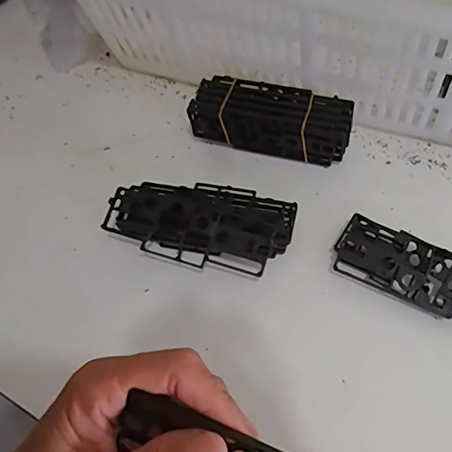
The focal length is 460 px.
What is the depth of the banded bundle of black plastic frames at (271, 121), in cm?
38.9
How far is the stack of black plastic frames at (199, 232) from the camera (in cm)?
34.1
